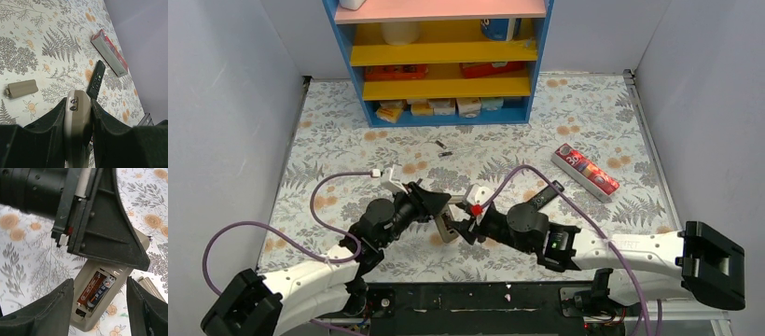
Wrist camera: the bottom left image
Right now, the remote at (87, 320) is 0.081 metres from the gripper tips.
